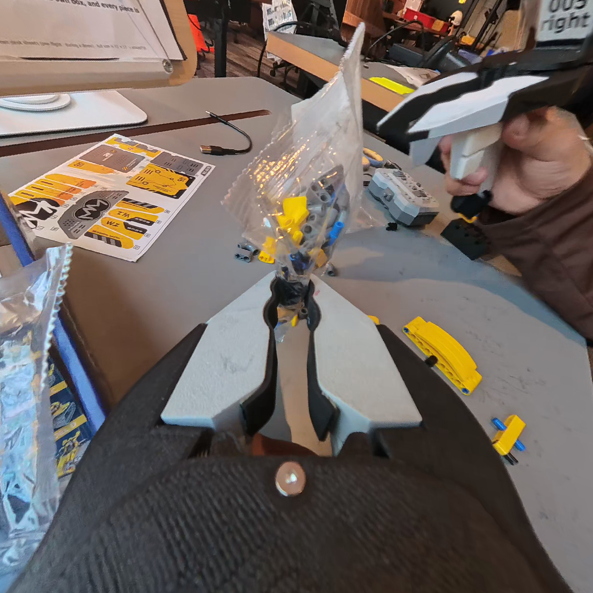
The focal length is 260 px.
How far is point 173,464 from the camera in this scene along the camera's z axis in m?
0.05

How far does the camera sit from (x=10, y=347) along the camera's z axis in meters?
0.10

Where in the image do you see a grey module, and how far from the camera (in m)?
[401,192], 0.347 m

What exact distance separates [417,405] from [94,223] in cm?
28.0

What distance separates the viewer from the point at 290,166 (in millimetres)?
101

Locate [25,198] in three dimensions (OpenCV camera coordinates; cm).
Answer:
(-23.8, -8.6, 22.4)

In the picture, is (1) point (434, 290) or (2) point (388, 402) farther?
(1) point (434, 290)

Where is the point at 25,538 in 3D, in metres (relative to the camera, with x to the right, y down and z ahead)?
(-0.084, 0.076, 0.078)

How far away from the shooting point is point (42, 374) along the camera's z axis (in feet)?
0.27

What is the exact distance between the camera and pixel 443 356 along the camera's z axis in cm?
21.3

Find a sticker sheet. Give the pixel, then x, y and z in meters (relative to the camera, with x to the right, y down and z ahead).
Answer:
(110, 195), at (-0.183, -0.098, 0.251)

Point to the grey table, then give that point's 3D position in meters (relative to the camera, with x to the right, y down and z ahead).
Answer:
(186, 291), at (-0.089, -0.003, 0.206)

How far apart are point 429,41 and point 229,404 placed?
6.05 m

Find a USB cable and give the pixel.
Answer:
[225, 150]

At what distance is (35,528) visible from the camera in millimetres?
78

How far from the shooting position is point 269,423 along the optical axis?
16.2 centimetres

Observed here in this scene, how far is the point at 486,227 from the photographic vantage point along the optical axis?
0.984 ft

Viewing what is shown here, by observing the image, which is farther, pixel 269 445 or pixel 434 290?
pixel 434 290

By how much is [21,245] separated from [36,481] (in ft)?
0.37

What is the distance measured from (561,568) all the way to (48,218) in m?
0.44
